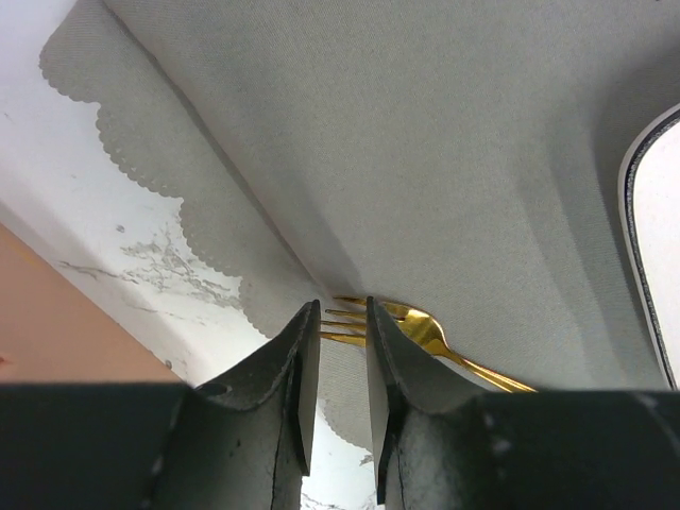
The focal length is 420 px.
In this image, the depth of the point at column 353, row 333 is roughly 0.17 metres.
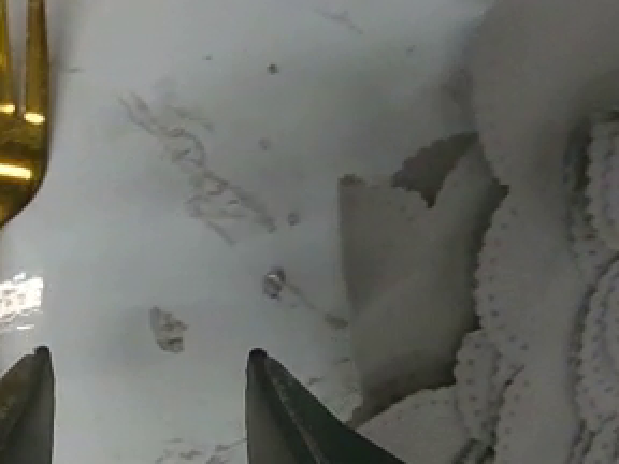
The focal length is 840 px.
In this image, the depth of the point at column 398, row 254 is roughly 0.16 metres.
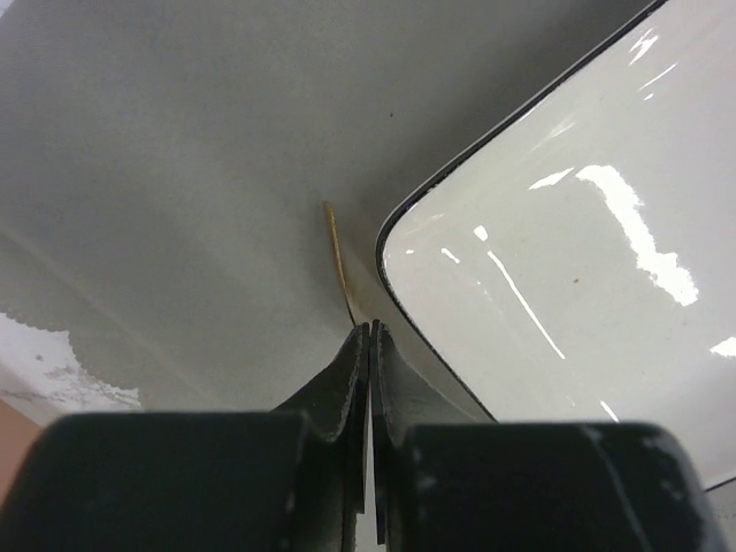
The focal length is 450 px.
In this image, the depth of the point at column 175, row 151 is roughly 0.16 metres.
